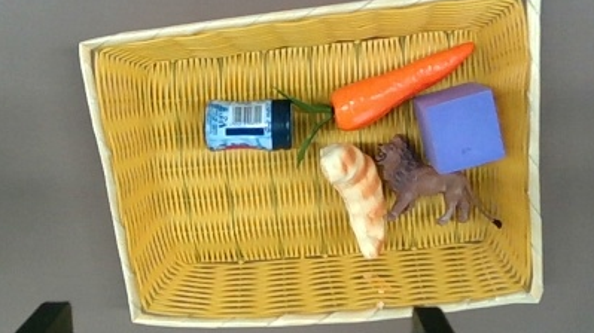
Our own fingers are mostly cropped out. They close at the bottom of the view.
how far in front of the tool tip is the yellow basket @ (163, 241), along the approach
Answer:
roughly 0.412 metres
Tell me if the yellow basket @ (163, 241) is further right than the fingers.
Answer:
no
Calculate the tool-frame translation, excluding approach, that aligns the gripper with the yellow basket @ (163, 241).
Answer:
0.111 metres left; 0.124 metres down
